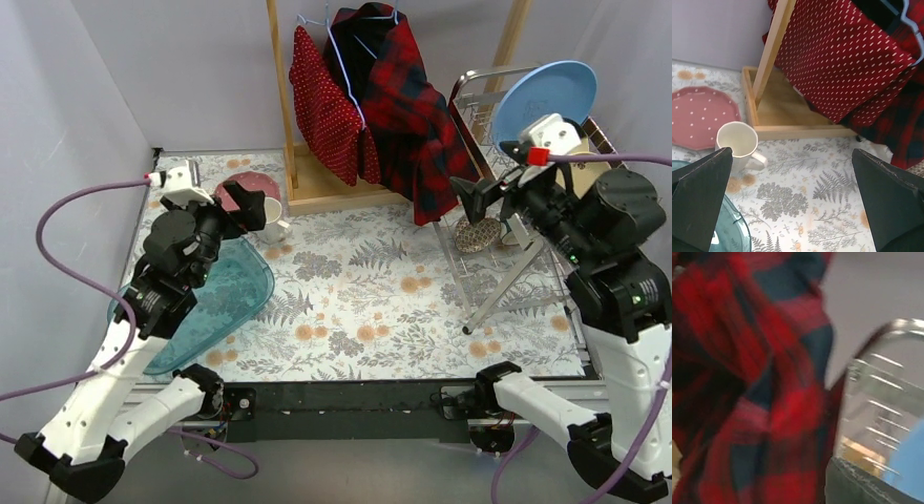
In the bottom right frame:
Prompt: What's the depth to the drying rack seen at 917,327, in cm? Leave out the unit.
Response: 42.4

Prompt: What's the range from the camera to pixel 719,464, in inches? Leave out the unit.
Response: 15.6

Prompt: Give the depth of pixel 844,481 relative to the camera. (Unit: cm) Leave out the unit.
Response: 13.6

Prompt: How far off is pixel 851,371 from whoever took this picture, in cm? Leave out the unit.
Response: 41.0

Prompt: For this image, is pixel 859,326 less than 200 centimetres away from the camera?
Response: Yes

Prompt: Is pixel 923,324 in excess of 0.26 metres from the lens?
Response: Yes

